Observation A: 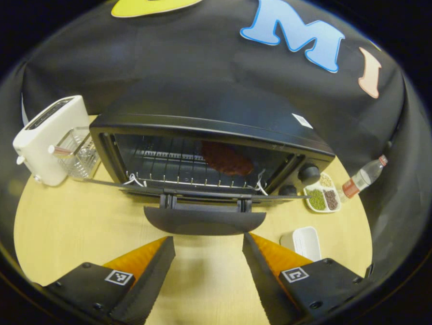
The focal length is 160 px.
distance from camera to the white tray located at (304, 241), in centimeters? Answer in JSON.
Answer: {"result_cm": 25.1}
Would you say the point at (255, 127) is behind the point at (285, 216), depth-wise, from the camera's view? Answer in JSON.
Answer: {"result": false}
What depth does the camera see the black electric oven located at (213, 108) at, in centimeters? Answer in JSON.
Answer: {"result_cm": 19.5}
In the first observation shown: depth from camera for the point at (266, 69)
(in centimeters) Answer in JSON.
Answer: {"result_cm": 36.5}
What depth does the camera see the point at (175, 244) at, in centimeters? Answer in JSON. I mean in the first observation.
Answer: {"result_cm": 22.0}
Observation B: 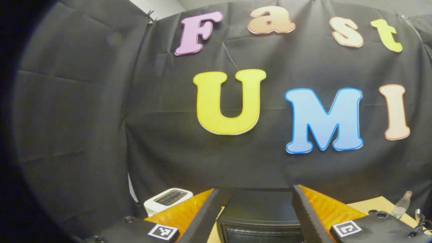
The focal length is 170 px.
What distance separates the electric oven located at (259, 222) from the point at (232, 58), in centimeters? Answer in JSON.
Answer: {"result_cm": 79.6}
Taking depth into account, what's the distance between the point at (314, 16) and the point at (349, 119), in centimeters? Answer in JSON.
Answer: {"result_cm": 67.6}
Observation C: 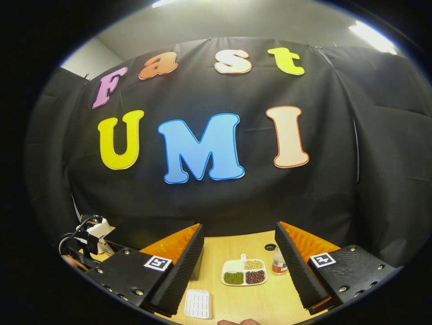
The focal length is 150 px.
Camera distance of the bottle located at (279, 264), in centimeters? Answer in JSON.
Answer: {"result_cm": 28.5}
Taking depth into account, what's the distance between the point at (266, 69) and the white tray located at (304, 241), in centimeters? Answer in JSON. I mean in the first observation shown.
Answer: {"result_cm": 51.6}
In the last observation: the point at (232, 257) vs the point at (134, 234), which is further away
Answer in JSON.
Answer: {"result": "point at (134, 234)"}
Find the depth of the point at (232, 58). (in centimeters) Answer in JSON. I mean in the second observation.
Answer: {"result_cm": 76.7}
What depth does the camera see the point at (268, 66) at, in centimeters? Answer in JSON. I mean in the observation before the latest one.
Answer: {"result_cm": 69.6}
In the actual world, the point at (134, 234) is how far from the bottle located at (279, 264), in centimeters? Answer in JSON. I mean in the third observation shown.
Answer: {"result_cm": 73.3}
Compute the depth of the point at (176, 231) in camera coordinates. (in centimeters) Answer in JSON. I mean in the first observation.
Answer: {"result_cm": 12.6}
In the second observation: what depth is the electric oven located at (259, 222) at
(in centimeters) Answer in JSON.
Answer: {"result_cm": 37.1}
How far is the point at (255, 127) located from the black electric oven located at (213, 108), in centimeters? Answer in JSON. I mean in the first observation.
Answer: {"result_cm": 6.3}
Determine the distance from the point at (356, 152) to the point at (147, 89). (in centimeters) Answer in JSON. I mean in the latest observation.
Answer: {"result_cm": 116.7}
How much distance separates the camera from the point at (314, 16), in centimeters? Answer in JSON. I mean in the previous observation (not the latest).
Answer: {"result_cm": 60.8}
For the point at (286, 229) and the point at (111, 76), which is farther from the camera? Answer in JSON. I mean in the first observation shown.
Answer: {"result": "point at (111, 76)"}
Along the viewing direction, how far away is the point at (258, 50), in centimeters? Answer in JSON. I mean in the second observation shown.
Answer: {"result_cm": 71.9}
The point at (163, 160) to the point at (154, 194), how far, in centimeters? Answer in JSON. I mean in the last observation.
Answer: {"result_cm": 18.6}
